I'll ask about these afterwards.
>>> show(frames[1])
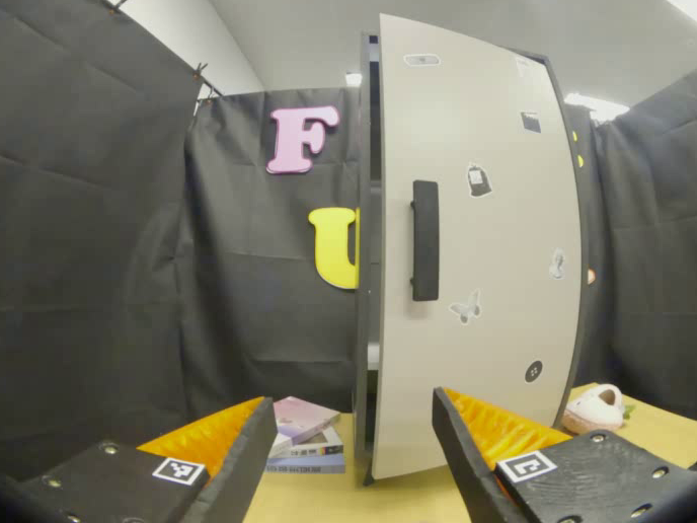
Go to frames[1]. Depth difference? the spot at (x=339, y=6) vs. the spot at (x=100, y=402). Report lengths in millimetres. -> 1225
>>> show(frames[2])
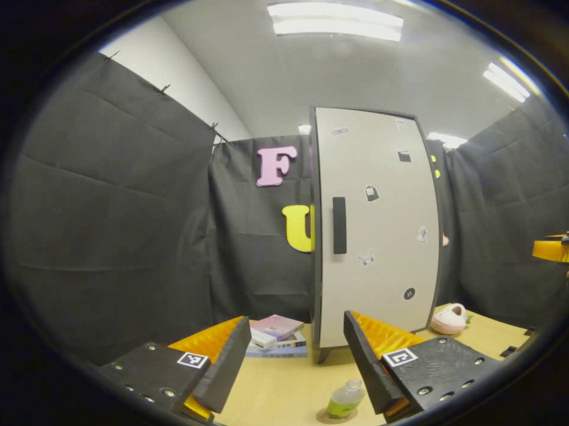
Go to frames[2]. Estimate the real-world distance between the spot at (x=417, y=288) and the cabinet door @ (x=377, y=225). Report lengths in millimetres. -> 253
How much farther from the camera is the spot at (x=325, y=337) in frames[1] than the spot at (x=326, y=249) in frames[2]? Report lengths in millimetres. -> 629
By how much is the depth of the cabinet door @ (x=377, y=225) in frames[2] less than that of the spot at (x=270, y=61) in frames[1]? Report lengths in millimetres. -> 2212
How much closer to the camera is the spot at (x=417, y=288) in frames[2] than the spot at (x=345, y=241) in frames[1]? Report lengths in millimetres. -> 756
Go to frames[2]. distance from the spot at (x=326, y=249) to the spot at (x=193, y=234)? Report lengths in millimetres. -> 926
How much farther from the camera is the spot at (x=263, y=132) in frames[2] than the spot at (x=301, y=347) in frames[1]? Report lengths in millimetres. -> 2414
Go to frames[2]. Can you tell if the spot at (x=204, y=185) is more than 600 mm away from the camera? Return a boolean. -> True
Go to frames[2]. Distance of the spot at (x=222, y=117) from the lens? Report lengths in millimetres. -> 2383
